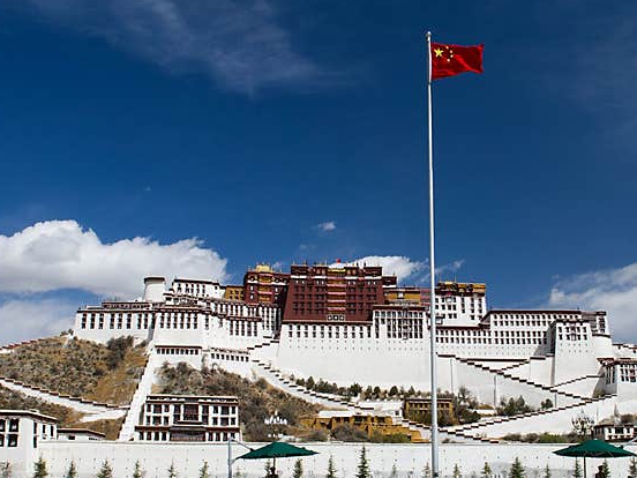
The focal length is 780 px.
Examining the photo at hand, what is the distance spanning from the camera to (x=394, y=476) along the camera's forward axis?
185 ft

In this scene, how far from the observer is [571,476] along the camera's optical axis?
2469 inches

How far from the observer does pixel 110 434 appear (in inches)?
2874

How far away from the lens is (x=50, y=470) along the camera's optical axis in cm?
6247

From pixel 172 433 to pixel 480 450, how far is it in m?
28.6

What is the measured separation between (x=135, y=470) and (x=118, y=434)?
39.1ft

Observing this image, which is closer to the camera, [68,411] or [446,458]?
[446,458]

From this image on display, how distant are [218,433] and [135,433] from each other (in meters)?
8.12

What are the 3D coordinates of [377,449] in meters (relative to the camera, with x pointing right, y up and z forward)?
(4.89, -17.29, 62.99)

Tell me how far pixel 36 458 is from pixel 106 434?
10.9 metres

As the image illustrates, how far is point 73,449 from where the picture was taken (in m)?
63.1

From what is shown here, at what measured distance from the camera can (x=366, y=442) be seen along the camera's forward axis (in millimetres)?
64298

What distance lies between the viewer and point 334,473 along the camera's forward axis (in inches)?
2388

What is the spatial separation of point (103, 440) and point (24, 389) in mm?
20007

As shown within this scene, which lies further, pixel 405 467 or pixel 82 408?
pixel 82 408

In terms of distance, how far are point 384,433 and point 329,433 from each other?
5.54m

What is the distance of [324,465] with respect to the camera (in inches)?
2458

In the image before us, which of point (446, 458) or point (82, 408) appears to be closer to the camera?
point (446, 458)

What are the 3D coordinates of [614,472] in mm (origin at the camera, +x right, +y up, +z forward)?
(24690, -19523, 62477)

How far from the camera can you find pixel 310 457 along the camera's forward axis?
6063 cm

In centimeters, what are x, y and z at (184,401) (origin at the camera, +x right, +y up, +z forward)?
(-1342, -1636, 7903)
